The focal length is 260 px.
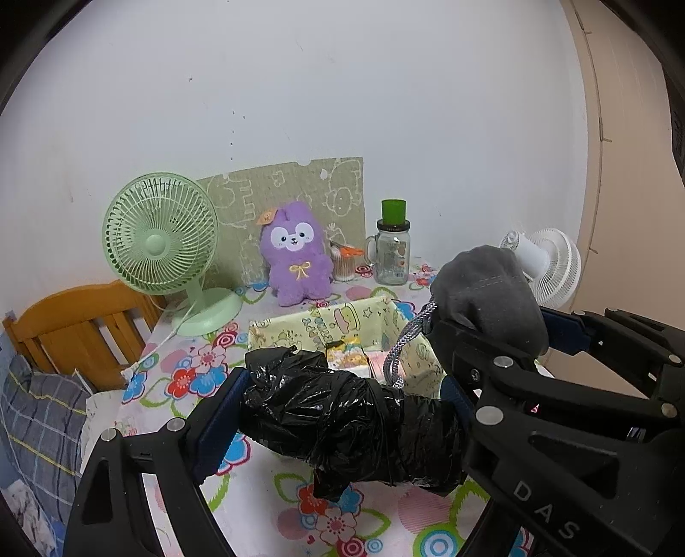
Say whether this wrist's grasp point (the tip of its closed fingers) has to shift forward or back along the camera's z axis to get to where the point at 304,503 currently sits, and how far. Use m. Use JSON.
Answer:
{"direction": "forward", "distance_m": 0.083}

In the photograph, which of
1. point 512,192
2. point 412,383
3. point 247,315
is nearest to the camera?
point 412,383

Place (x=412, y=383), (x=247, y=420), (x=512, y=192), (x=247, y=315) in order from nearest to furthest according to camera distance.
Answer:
(x=247, y=420) < (x=412, y=383) < (x=247, y=315) < (x=512, y=192)

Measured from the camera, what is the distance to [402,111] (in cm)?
51.8

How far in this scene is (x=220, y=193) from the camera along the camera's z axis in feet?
1.700

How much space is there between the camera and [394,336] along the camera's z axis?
0.346 meters

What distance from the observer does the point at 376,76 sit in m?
0.456

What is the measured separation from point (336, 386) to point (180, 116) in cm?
64.2

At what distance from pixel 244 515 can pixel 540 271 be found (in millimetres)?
875

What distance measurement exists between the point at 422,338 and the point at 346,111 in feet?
1.734

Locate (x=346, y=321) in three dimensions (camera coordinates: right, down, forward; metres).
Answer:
(0.002, 0.029, 0.363)

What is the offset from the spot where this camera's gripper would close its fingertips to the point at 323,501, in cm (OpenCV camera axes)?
(-2.3, 17.6, 8.5)

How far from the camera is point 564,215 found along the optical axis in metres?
0.827

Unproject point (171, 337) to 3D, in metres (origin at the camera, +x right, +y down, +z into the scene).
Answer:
(-0.368, 0.080, 0.464)

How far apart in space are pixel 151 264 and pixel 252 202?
0.948 ft

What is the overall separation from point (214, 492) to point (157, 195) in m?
0.413

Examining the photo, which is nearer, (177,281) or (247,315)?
(177,281)

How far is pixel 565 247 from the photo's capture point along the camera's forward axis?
0.559 m

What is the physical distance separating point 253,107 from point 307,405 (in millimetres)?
604

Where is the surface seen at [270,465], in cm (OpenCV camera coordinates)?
(-8.6, 19.2, 25.1)

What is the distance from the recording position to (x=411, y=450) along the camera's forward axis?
0.085 meters

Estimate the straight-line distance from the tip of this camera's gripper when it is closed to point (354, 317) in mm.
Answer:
234

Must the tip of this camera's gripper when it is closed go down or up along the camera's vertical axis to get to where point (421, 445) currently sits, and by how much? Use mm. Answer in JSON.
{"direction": "down", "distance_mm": 20}

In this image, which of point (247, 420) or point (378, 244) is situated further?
point (378, 244)

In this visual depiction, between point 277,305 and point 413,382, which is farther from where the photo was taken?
point 277,305

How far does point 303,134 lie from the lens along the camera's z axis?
50.1 centimetres

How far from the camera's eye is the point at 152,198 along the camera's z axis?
0.984ft
